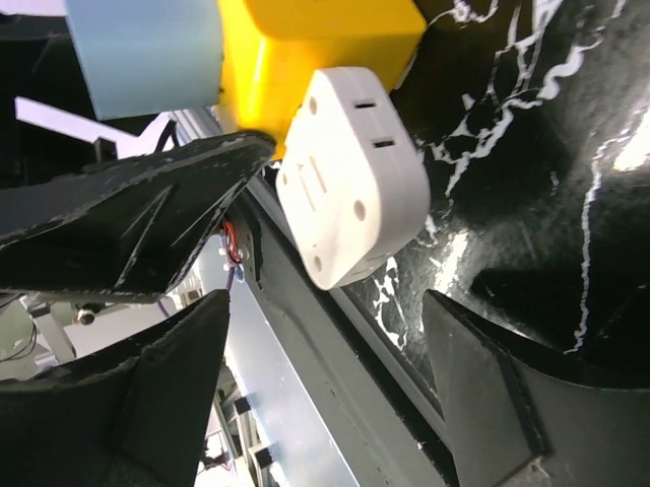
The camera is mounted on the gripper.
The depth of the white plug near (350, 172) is 10.7 centimetres.
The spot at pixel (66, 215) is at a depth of 11.6 centimetres.
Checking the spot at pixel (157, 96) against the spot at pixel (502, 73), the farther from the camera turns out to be the spot at pixel (157, 96).
